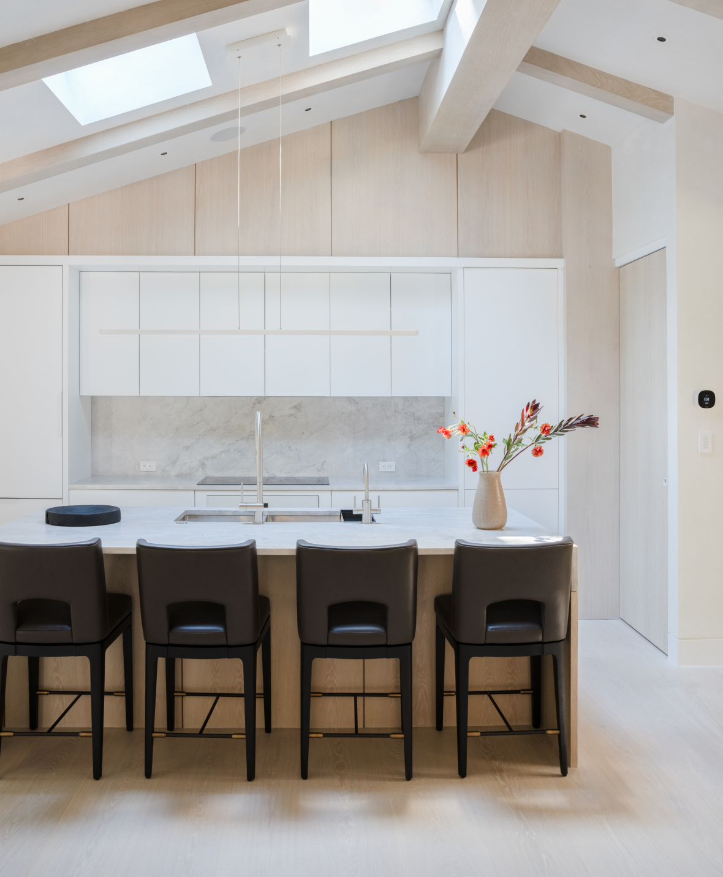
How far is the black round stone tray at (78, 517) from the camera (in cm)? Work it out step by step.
Edge pixels: (45, 515), (120, 515)
True span ≈ 33.7 cm
Span in pixels = 120 − 45 = 75 px
Focal length ≈ 660 px
Depth = focal length × true span / span in pixels = 660 × 33.7 / 75 = 296.6 cm
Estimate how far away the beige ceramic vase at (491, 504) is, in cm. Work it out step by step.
Edge pixels: (489, 471), (489, 529)
True span ≈ 25.8 cm
Span in pixels = 529 − 471 = 58 px
Depth = focal length × true span / span in pixels = 660 × 25.8 / 58 = 293.6 cm
